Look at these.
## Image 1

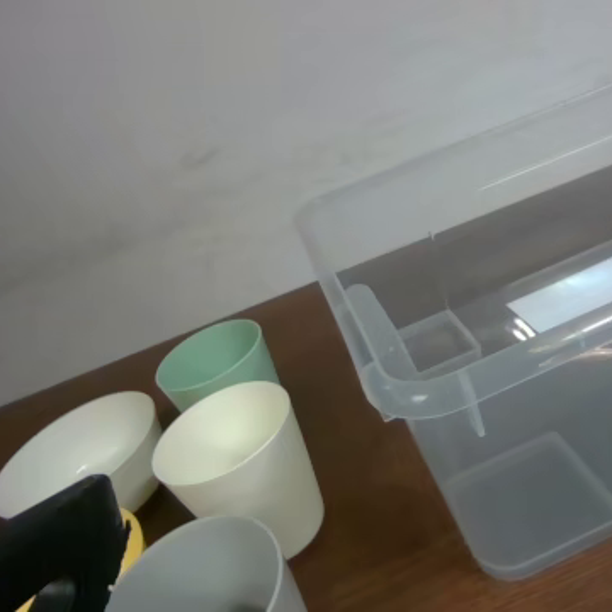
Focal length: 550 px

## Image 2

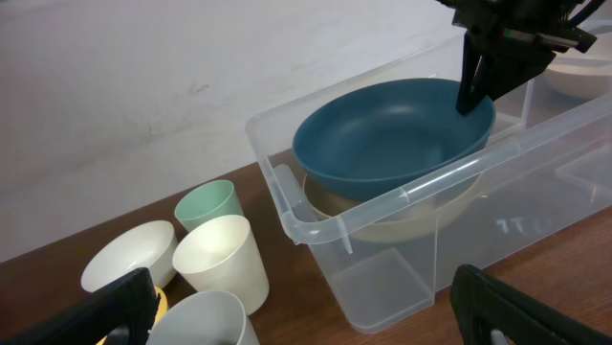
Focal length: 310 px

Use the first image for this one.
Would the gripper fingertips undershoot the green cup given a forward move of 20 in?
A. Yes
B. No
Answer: B
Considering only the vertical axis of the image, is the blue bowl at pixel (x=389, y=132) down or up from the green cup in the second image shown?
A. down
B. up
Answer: B
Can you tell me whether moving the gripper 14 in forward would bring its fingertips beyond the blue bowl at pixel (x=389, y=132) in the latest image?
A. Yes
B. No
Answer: A
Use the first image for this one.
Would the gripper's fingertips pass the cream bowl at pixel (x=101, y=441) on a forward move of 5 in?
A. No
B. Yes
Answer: A
